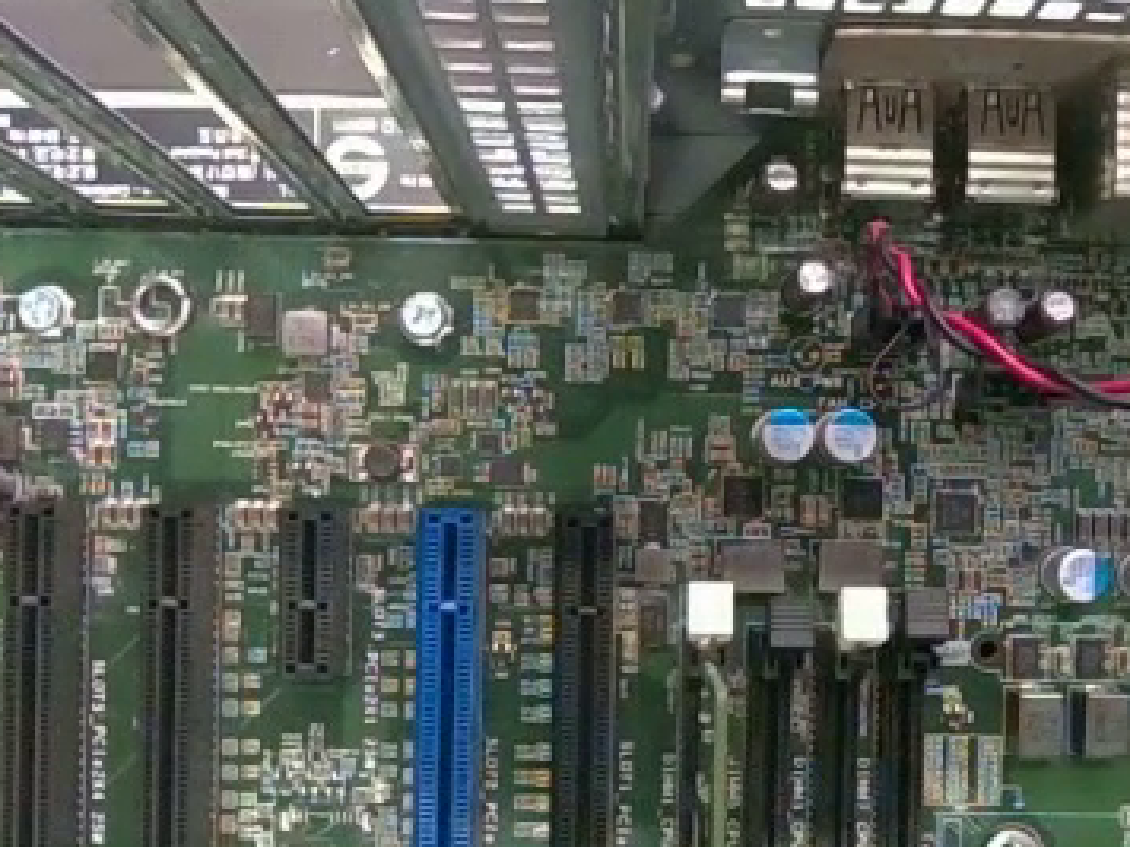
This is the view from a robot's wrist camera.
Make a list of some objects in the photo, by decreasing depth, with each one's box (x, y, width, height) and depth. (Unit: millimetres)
- cylindrical capacitor: [1038, 546, 67, 60]; 194 mm
- cylindrical capacitor: [752, 409, 64, 57]; 191 mm
- cylindrical capacitor: [816, 406, 63, 60]; 190 mm

